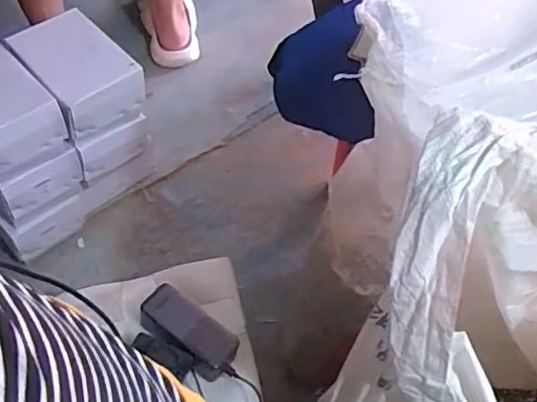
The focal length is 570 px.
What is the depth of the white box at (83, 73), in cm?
87.4
